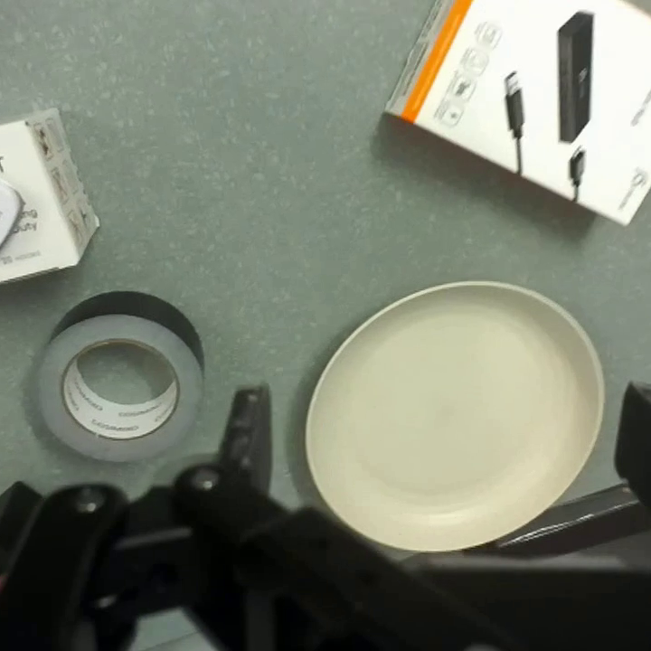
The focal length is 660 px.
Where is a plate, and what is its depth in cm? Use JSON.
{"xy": [454, 410], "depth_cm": 57.8}
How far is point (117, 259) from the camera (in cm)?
48.9
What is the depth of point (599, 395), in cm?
56.1
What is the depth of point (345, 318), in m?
0.537
